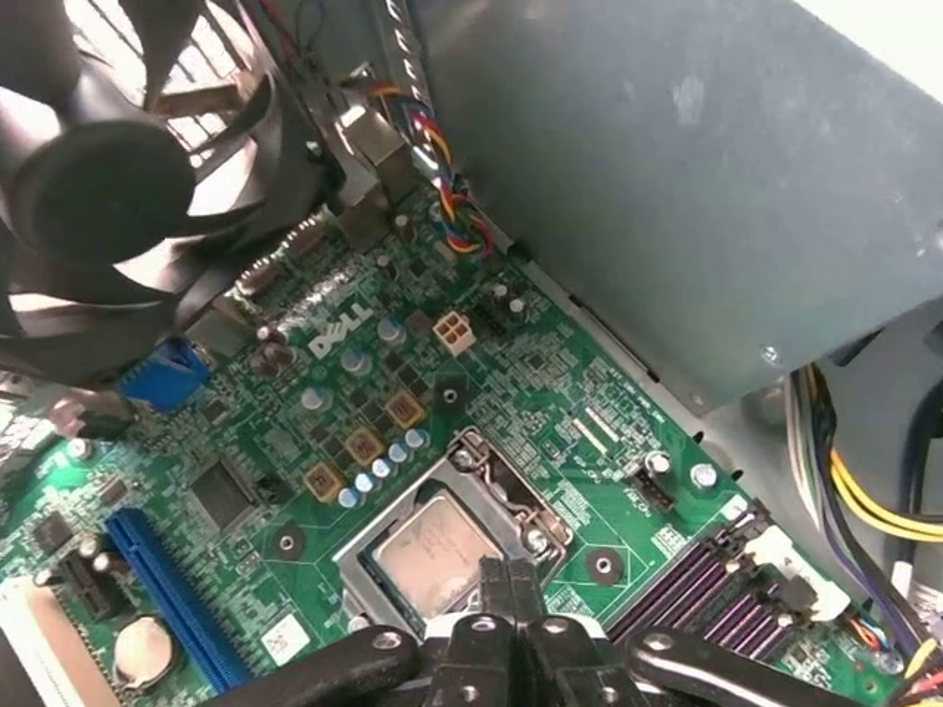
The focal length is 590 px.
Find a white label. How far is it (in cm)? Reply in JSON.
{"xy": [286, 639], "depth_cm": 19.1}
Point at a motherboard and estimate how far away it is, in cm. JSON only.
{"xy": [420, 420], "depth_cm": 19.9}
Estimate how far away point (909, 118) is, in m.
0.07
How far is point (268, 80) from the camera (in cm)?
13.4
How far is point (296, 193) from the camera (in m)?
0.16
